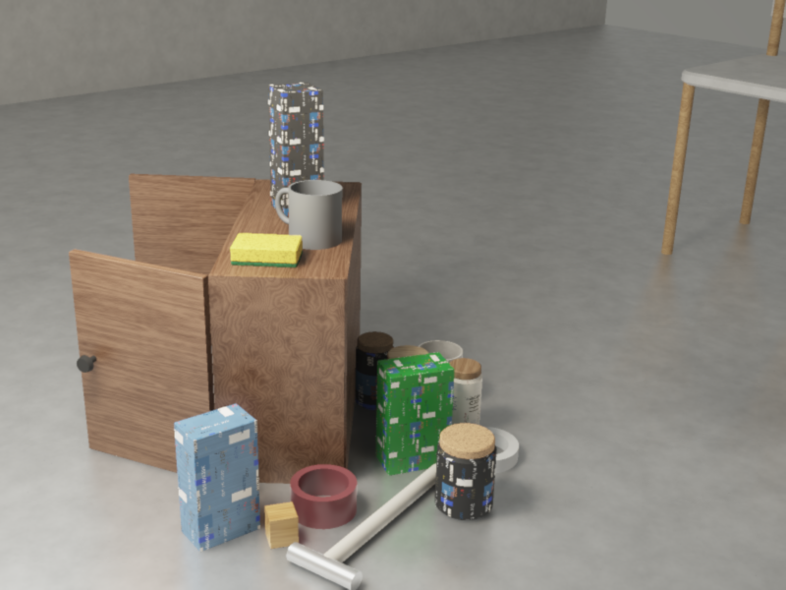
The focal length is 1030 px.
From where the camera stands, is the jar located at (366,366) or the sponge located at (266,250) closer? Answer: The sponge.
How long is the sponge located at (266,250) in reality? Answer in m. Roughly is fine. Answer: 0.1 m.
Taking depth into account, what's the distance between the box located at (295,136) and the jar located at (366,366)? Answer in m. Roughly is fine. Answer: 0.4 m.
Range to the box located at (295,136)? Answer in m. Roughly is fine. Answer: 1.7 m.
